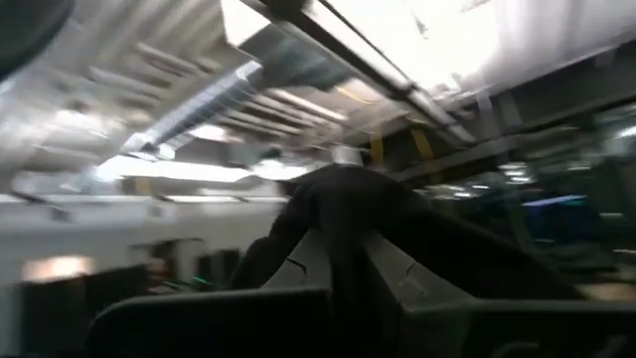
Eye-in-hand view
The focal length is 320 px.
Query: Say the depth of point column 327, row 236. (in centimeters) Roughly is fine.
Result: 9
Query: is point column 141, row 65 further away than 500 centimeters from cam
Return a boolean.
Result: False
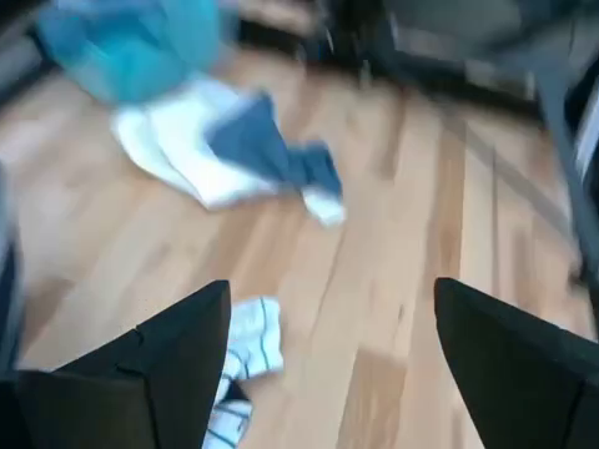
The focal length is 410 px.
Query: Say the depth of point column 179, row 136. (in centimeters) Roughly is fine.
Result: 45
Query: is point column 71, row 29 further away than 32 centimeters from cam
Return a boolean.
Result: True
